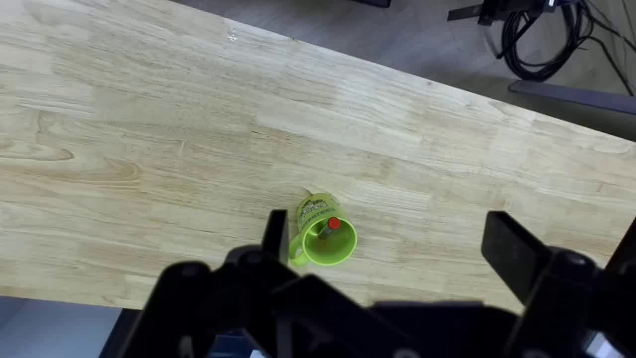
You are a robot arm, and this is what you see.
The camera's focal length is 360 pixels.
I need to know which of the cup at (314, 208) and point (491, 207) is farther from the camera. Answer: Point (491, 207).
What depth would a depth sensor at the camera report for point (48, 249)? Use centimeters. Answer: 58.7cm.
Tell me which of point (233, 125) and point (515, 100) sits nearer to the lens. Answer: Point (233, 125).
In terms of distance to the camera, which is greater: point (394, 196) or point (418, 22)? Answer: Point (418, 22).
What's the distance to point (433, 236) from the camera position? Use centimeters. Answer: 70.1cm.
Estimate the true distance between point (491, 207) and the cup at (314, 208). Use centimeters. Answer: 35.9cm.
If I drew a straight line from point (233, 125) to point (433, 236), how long would it be? Use centimeters. Answer: 42.4cm.
